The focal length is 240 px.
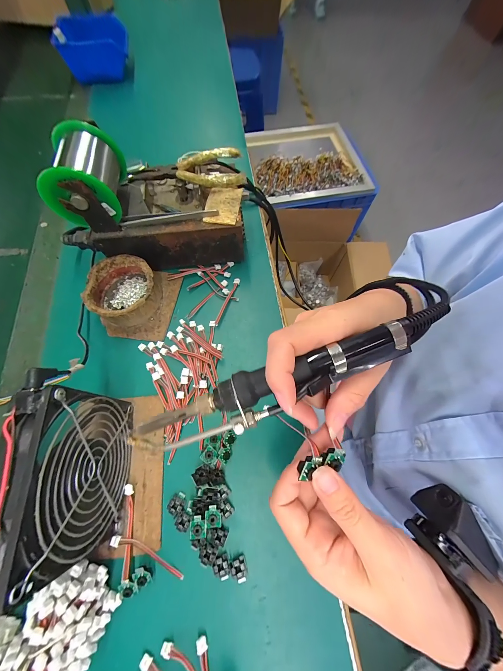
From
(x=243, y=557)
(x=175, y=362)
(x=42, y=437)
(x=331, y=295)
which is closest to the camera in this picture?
(x=42, y=437)

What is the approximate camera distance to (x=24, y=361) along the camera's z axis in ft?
0.972

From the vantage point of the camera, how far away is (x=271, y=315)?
32.0cm

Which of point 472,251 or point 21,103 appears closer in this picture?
point 472,251

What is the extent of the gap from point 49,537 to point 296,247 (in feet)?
3.605

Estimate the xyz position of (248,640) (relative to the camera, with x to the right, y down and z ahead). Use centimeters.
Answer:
(-0.2, 26.1, 20.6)

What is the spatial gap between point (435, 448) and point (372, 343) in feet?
0.447

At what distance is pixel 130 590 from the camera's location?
0.210m

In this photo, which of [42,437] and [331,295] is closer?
[42,437]

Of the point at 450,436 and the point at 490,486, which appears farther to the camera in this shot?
the point at 450,436

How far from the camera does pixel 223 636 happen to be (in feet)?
0.682

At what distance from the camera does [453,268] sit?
24.9cm

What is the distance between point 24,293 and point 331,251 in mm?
1080

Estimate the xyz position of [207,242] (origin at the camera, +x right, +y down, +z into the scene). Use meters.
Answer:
(-0.056, -0.118, 0.304)

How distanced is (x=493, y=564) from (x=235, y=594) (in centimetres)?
20.7

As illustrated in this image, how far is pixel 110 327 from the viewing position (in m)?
0.311

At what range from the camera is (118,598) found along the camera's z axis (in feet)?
0.679

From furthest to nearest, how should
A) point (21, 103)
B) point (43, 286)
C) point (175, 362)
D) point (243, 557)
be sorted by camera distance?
point (21, 103) > point (43, 286) > point (175, 362) > point (243, 557)

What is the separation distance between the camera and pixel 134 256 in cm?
30.2

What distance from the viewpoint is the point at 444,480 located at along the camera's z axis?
0.193 metres

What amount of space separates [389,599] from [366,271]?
45.21 inches

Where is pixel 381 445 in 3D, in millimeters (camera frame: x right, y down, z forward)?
(140, 118, 259)

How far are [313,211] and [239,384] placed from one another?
3.051 ft
